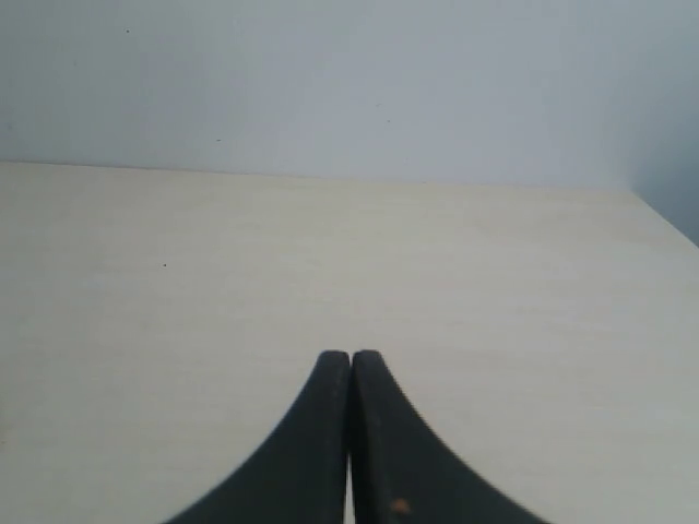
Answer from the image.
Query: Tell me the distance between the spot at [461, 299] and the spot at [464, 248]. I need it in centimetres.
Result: roughly 9.1 centimetres
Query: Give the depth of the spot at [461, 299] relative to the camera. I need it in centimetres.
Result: Depth: 46.9 centimetres.
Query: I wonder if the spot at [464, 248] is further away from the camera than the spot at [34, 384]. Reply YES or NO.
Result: YES.
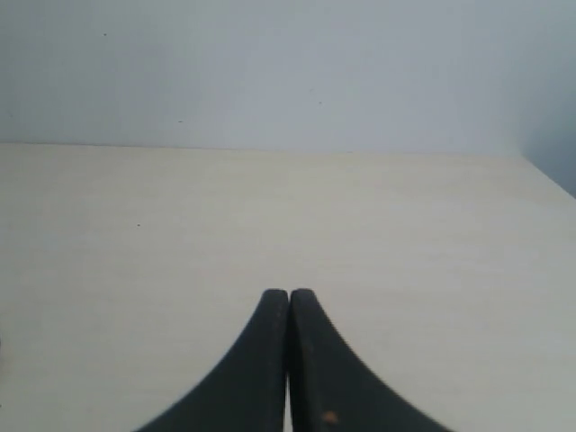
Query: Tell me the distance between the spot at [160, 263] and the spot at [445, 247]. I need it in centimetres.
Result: roughly 29.6 centimetres
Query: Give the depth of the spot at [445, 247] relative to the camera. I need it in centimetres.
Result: Depth: 47.8 centimetres.
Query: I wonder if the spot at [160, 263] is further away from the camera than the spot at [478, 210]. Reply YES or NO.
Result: NO.
